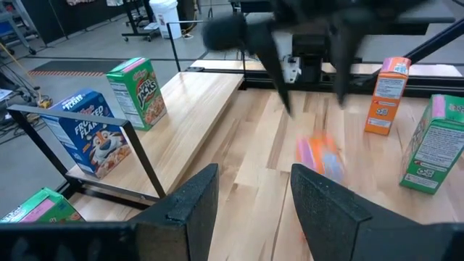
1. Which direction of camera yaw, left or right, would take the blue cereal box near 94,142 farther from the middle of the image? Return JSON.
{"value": "right"}
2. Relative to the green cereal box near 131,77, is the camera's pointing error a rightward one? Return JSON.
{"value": "yes"}
